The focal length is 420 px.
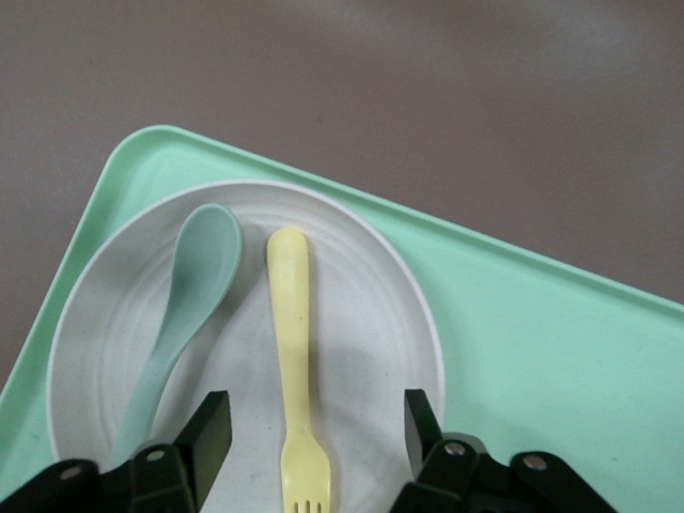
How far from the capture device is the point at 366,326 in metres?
0.209

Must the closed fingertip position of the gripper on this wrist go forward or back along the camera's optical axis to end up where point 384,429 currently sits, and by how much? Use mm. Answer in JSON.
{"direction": "forward", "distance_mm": 38}

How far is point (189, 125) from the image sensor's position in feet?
0.813

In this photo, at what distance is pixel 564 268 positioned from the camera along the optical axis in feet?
0.651

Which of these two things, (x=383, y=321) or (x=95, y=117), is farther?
(x=95, y=117)

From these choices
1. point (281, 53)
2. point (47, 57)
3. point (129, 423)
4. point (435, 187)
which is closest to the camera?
point (129, 423)

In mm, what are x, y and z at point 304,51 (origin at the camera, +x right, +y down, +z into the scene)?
(-24, -123, 245)

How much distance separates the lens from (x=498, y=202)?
215 millimetres

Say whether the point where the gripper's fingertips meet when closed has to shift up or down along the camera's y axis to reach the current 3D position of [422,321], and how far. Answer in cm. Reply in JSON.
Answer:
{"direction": "up", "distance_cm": 3.1}

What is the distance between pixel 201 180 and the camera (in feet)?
0.776

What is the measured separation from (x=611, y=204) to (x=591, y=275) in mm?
40

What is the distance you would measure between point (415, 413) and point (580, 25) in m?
0.226

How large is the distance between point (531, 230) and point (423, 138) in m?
0.075

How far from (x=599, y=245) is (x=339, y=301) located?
13.3 cm

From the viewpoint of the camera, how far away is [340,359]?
0.684 ft

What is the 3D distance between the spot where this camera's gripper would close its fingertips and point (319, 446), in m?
0.044

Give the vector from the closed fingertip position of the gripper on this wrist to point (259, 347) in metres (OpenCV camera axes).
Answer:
(-0.033, -0.014, 0.047)

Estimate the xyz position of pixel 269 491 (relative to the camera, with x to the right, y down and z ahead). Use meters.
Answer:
(-0.037, 0.115, 0.203)

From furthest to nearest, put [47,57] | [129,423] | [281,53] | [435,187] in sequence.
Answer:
[47,57] > [281,53] > [435,187] > [129,423]

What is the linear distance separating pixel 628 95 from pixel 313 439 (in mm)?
238

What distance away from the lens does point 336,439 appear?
0.202m

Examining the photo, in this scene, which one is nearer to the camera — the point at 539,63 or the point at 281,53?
the point at 539,63

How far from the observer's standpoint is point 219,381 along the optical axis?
0.690 feet

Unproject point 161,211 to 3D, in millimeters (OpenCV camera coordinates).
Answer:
(-90, -23, 203)

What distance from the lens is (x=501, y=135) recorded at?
0.221 meters

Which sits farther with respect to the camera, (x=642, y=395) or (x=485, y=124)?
(x=485, y=124)

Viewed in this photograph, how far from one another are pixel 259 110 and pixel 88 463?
19.6 centimetres
